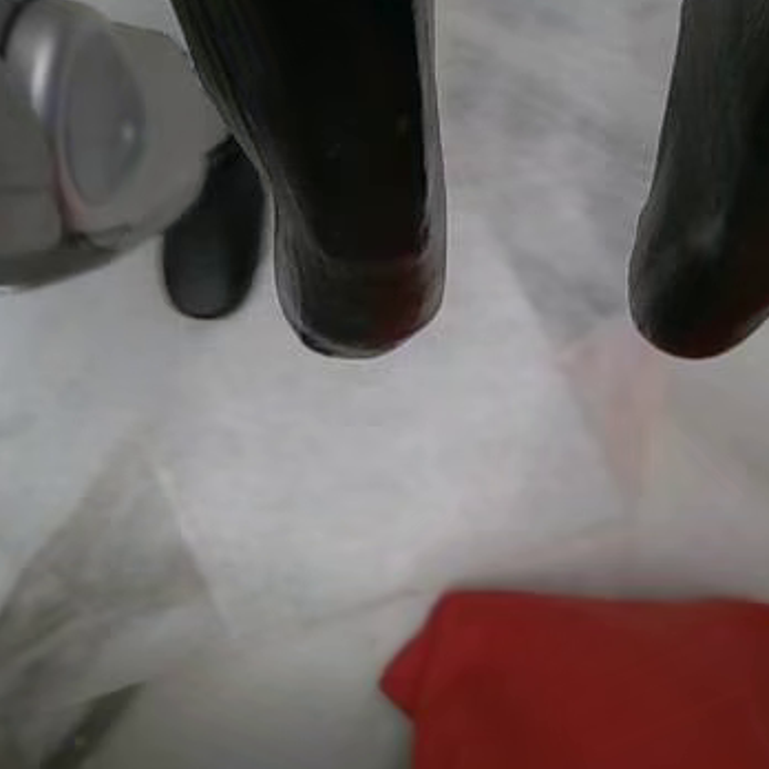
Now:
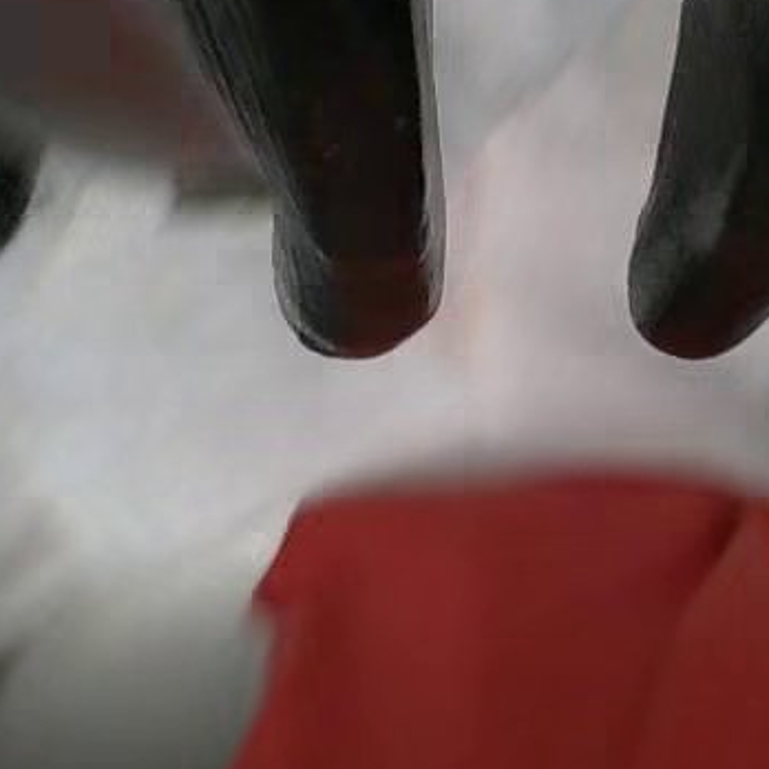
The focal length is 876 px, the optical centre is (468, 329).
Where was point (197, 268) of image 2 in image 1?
hidden
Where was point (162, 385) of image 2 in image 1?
[323, 452]
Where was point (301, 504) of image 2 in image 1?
[444, 590]
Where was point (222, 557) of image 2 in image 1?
[353, 633]
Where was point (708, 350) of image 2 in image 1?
on the gripper
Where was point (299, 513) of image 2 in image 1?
[443, 597]
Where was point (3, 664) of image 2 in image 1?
[117, 703]
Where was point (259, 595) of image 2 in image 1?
[385, 677]
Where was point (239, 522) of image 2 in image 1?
[376, 600]
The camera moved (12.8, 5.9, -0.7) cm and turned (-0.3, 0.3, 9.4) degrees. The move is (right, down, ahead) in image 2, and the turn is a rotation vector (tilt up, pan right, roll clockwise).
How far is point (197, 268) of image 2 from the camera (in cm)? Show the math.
Match in image 1: hidden, so can't triangulate
Depth by eye ~ 62.1 cm
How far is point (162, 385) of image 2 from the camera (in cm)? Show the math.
Match in image 1: (323, 452)
Lens distortion: small
With the camera's turn undone = (323, 452) rotated by (0.3, -0.3, -9.4) degrees = (340, 470)
Parallax in x = 340 - 162 = 178 px
Pixels from centre = 340 - 468 = -128 px
Depth = (focal length * move right - pixels from centre * move ahead) / parallax = (876 * 12.8 - (-128) * (-0.7)) / 178 = (11212.8 - 89.6) / 178 = 11123.2 / 178 = 62.5 cm
